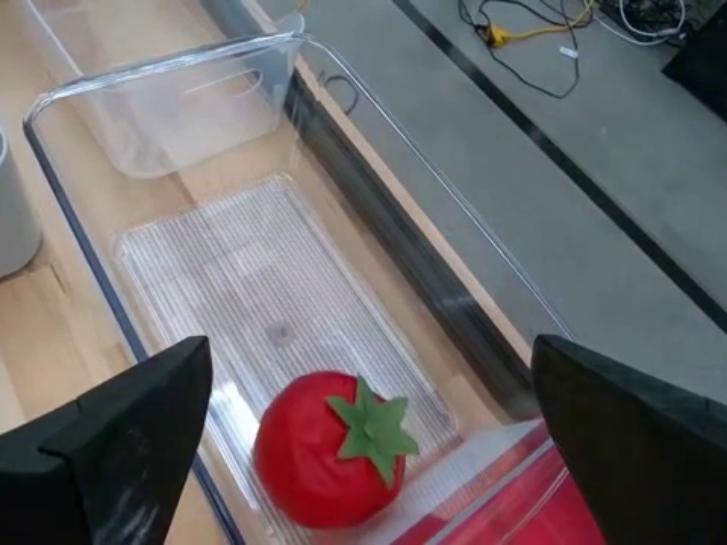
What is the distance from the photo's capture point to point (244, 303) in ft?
0.95

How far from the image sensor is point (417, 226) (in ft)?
1.02

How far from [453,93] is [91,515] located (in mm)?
1929

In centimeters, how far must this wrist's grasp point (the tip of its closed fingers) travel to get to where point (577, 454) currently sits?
4.3

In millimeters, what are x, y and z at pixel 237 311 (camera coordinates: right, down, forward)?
(-75, 23, 287)

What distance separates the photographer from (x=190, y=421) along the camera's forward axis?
0.295ft

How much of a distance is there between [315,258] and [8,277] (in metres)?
0.18

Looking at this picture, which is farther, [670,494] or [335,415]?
[335,415]

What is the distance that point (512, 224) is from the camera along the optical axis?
5.089 ft

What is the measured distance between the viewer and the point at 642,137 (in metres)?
1.95

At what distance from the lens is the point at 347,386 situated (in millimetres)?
217

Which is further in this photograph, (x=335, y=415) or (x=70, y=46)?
(x=70, y=46)

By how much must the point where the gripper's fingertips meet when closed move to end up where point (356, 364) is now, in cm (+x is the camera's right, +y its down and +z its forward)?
(-0.7, 3.5, 18.0)

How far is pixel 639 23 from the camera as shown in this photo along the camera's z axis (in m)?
2.34

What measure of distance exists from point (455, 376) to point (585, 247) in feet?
4.68

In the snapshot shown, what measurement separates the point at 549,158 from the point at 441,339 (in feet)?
5.31

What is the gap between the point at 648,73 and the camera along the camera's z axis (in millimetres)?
2188

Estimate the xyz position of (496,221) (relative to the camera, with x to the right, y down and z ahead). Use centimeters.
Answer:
(40.0, -15.4, 154.3)

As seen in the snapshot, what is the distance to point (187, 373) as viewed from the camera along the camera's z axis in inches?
3.47

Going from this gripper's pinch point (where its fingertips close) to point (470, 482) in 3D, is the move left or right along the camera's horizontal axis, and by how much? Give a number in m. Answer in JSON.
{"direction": "right", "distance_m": 0.039}

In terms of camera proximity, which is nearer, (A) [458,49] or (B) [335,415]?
(B) [335,415]

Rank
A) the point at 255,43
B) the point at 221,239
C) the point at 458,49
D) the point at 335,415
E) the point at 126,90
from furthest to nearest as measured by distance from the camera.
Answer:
the point at 458,49, the point at 221,239, the point at 255,43, the point at 126,90, the point at 335,415

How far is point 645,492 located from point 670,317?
168.1 centimetres

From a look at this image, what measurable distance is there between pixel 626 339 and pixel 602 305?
0.11m

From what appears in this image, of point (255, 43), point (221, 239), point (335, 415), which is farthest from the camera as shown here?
point (221, 239)

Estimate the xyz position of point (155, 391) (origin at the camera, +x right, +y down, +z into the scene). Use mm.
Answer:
(-33, 19, 76)

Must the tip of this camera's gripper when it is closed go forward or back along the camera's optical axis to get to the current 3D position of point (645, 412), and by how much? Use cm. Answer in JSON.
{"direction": "back", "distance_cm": 3.3}
